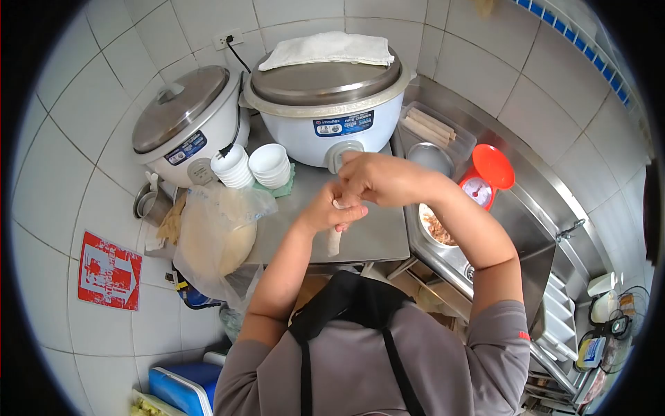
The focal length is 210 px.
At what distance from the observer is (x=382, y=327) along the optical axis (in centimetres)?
25.5

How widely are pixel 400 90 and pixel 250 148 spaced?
0.609m

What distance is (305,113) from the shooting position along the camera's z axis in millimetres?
391

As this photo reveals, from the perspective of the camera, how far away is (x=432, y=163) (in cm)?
64.1

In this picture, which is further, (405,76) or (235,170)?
(235,170)

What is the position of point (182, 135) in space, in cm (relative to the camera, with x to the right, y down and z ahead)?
(-41.0, -20.7, 43.0)

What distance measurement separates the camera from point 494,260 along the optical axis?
246mm

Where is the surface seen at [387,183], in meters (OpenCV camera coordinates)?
(0.056, -0.032, 0.224)

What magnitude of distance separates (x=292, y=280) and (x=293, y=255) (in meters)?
0.046

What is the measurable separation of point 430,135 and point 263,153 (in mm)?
609

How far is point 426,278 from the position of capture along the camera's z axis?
4.181 feet

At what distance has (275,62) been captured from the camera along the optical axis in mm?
395

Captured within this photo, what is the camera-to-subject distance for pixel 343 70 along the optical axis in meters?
0.400

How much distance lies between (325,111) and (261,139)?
1.789ft

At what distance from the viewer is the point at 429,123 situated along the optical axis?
73.3 cm

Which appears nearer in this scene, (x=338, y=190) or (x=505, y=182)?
(x=338, y=190)

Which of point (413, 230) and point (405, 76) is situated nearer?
point (405, 76)

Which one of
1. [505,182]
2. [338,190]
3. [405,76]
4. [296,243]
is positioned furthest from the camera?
[505,182]

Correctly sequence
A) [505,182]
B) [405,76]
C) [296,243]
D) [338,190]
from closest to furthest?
[338,190] < [296,243] < [405,76] < [505,182]

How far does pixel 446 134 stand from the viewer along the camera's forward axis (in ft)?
2.324

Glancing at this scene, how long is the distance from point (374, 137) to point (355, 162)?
0.328m

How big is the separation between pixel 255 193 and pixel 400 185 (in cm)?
38.5

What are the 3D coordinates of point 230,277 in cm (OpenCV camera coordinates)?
(-30.9, 18.8, 54.5)
